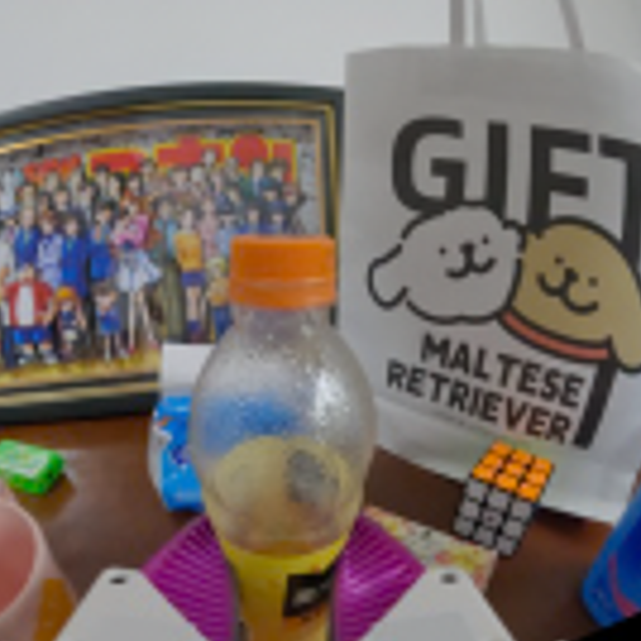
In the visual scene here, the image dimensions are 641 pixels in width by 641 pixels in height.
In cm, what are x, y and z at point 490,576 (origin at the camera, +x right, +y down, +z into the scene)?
(12.3, 17.4, 23.2)

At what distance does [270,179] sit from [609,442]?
1.371 ft

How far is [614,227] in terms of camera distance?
220 millimetres

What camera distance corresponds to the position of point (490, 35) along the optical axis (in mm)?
535

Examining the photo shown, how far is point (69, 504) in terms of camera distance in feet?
0.887

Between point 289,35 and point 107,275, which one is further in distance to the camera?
point 289,35

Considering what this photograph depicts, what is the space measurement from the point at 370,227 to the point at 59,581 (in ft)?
1.067

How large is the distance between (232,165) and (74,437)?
0.336 metres

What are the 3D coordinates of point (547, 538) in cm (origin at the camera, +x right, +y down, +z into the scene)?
(18.3, 16.5, 25.8)

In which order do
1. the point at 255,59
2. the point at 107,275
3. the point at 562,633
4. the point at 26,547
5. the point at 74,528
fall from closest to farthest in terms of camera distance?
the point at 26,547 → the point at 562,633 → the point at 74,528 → the point at 107,275 → the point at 255,59

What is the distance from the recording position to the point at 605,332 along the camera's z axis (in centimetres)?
23.9

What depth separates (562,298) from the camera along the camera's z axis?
25.6cm

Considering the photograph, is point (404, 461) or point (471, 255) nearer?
point (471, 255)

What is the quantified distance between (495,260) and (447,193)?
6.0 cm

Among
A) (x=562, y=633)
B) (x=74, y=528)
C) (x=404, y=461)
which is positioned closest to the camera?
(x=562, y=633)

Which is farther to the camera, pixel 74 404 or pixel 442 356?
pixel 74 404

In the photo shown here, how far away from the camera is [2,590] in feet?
0.467

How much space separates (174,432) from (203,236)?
0.228 meters

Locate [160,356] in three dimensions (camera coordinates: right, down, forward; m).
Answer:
(-0.171, 0.037, 0.425)

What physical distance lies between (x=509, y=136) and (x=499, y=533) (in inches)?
10.95

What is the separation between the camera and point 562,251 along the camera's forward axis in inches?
9.80

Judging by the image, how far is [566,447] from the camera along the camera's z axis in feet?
0.888

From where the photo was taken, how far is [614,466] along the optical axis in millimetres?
247
